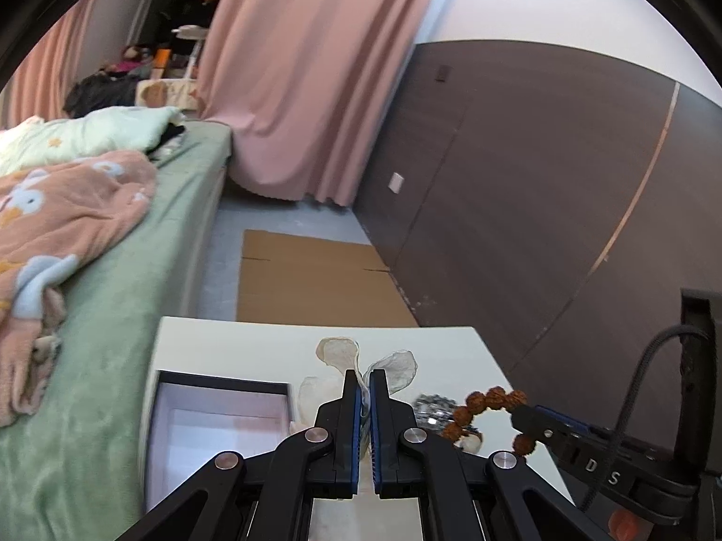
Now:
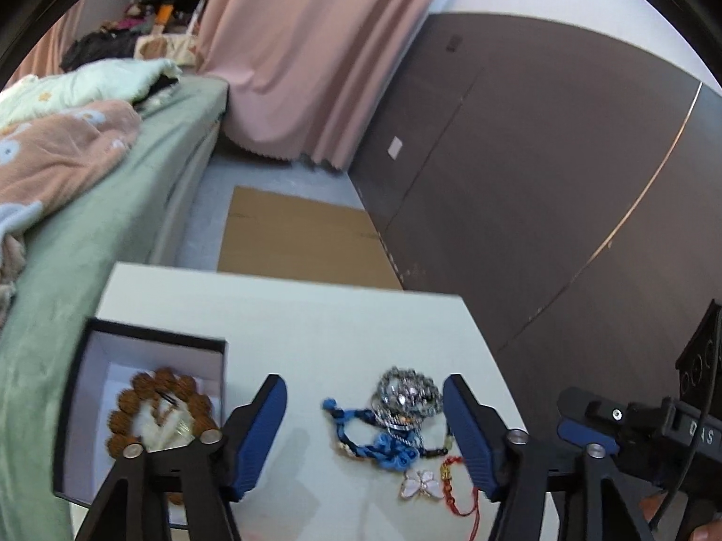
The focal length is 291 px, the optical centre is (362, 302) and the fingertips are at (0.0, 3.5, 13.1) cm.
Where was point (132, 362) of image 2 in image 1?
[198, 407]
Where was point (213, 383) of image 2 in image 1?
[280, 422]
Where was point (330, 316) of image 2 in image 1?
[364, 355]
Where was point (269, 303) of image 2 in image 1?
[311, 347]
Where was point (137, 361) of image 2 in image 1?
[203, 406]
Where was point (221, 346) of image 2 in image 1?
[284, 388]
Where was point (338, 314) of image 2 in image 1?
[370, 353]
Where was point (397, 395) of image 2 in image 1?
[427, 418]
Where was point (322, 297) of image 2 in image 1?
[355, 339]
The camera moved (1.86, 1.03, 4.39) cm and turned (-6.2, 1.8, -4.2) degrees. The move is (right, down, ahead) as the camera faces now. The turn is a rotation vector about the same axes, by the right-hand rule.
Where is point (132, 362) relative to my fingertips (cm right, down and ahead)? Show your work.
Match in image 1: (198, 407)
Lens distortion: too large to triangulate
Depth by eye ≈ 15.6 cm
Right of the camera ≈ -16.5 cm
Down from the camera ≈ 4.3 cm
From the fingertips = (right, down, depth) - fingertips = (-16.5, 4.3, 15.6) - (0.0, 3.5, 13.1) = (-16.5, 0.8, 2.5) cm
If I closed now, would that point be between the fingertips? no
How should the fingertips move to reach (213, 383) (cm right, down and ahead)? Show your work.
Match in image 1: (280, 422)
Lens distortion: too large to triangulate
Depth by eye ≈ 18.8 cm
Right of the camera ≈ -10.9 cm
Down from the camera ≈ 5.9 cm
From the fingertips = (right, down, depth) - fingertips = (-10.9, 5.9, 18.8) - (0.0, 3.5, 13.1) = (-10.9, 2.4, 5.7) cm
If I closed now, would that point be between the fingertips? no
